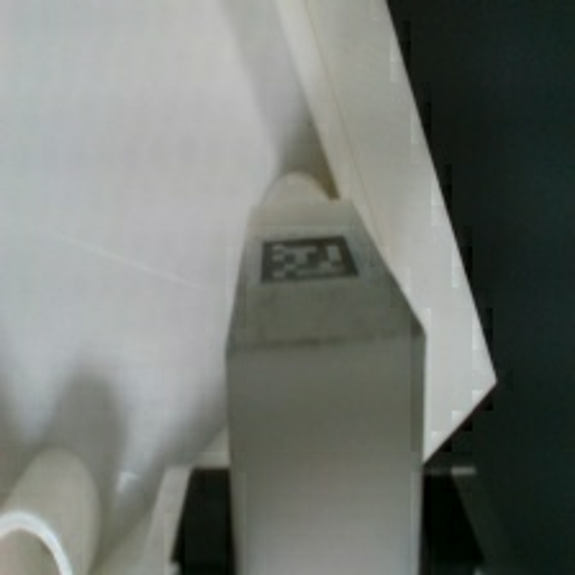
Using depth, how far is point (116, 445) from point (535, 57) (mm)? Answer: 182
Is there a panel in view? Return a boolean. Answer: true
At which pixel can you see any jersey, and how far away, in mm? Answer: not in view
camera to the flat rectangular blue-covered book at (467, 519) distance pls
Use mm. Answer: not in the image
